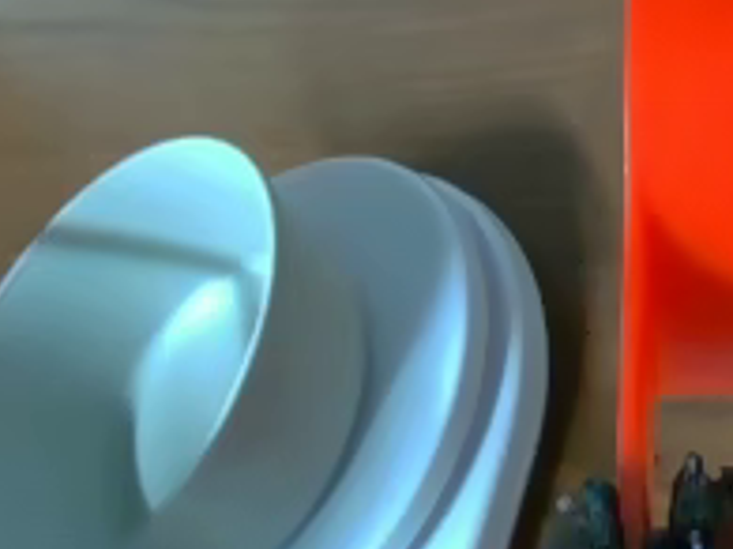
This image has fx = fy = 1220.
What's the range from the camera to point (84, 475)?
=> Looks like 13.9 in.
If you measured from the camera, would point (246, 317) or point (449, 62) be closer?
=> Closer: point (246, 317)
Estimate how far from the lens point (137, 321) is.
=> The depth is 14.4 in.
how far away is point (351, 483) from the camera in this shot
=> Looks like 11.8 in.
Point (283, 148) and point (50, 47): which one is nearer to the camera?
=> Point (283, 148), it seems.
